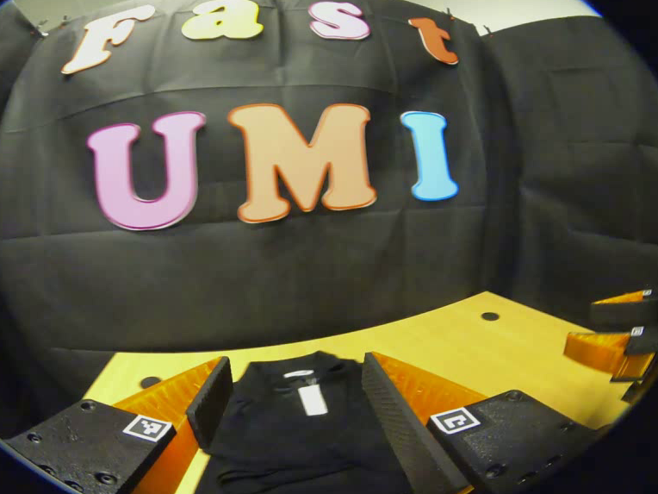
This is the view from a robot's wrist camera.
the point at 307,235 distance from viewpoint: 59.3 cm
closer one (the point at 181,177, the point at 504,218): The point at 181,177
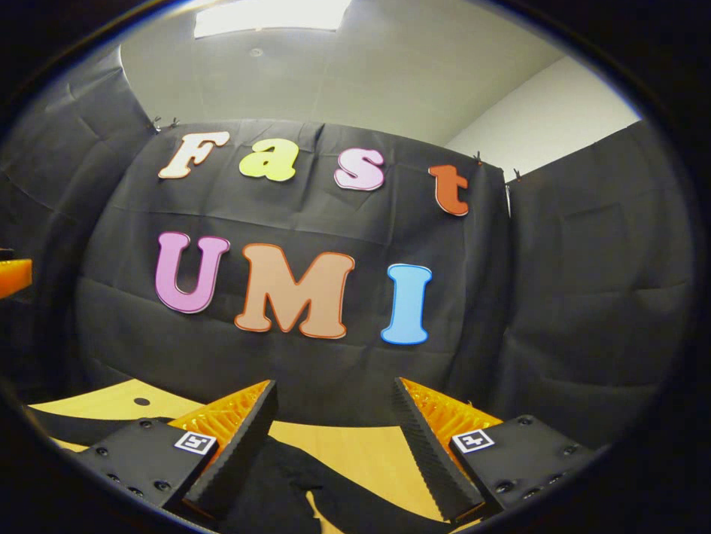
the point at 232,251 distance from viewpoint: 47.6 cm
